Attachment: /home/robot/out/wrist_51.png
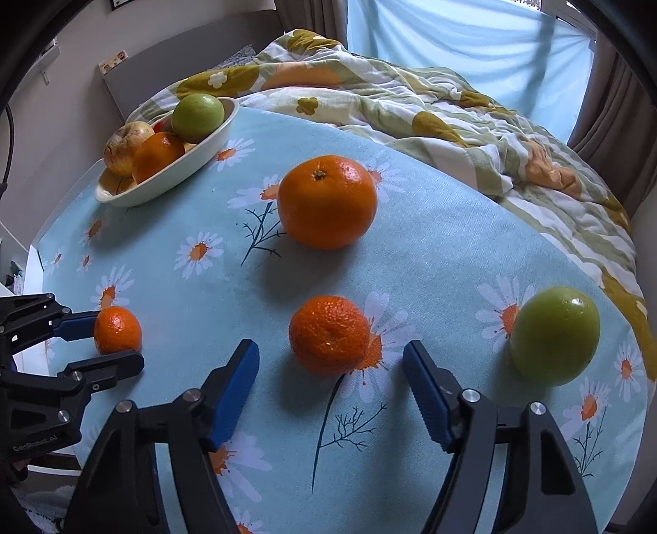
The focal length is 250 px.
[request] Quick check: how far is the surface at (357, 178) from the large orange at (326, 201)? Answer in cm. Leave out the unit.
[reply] 2.2
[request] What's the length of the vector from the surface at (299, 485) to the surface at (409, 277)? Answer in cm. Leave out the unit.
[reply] 12.9
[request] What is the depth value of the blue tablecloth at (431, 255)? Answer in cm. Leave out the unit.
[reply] 14.8
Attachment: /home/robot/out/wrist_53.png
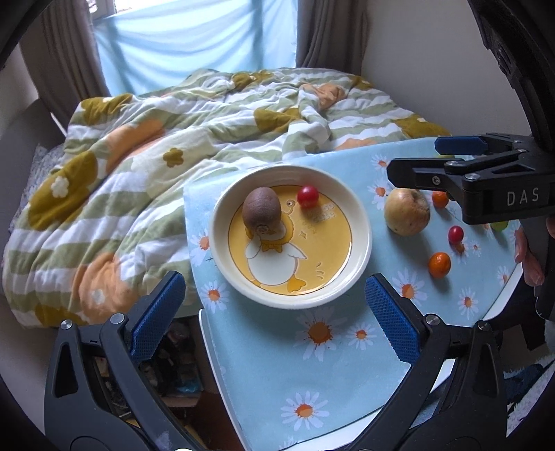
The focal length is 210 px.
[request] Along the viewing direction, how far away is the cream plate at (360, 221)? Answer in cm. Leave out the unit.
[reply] 26.6
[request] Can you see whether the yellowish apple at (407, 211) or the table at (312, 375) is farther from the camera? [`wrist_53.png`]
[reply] yellowish apple
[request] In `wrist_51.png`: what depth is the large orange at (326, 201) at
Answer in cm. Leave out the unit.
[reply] 12.1
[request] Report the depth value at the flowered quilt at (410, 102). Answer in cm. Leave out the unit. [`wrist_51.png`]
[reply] 52.4
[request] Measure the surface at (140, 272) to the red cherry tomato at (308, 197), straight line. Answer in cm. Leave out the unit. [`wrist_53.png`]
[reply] 42.1
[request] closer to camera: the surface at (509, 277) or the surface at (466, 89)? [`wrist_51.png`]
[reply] surface at (509, 277)
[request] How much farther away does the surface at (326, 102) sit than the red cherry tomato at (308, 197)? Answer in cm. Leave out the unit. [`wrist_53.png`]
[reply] 53.0
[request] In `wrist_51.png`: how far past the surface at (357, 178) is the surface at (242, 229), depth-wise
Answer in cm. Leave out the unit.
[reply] 4.5
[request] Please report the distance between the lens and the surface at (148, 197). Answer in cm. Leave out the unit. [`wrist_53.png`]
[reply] 54.2
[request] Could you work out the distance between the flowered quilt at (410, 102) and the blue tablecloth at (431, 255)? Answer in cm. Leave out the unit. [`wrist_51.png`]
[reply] 61.2
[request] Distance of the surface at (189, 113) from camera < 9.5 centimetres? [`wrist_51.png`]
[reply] Nope.
